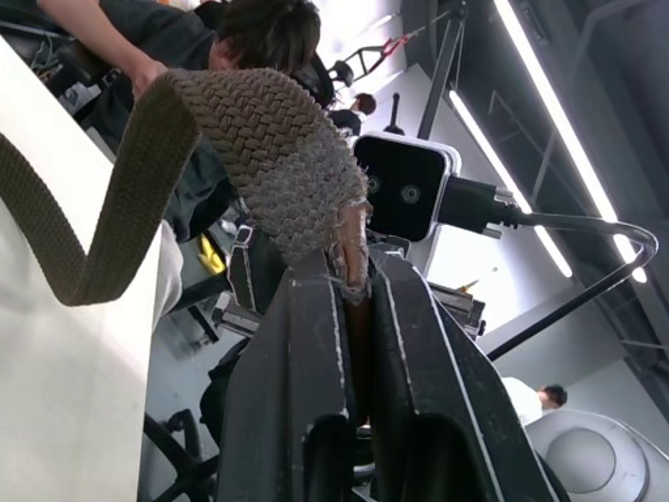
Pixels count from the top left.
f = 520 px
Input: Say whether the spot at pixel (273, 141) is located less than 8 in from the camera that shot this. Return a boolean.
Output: True
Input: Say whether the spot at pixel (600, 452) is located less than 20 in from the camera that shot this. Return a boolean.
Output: True
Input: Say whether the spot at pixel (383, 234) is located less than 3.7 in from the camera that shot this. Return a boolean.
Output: False
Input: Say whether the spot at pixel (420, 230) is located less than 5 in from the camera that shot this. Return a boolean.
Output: False
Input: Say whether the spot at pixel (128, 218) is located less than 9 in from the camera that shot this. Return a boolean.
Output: True
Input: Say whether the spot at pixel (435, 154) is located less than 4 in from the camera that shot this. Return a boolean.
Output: False
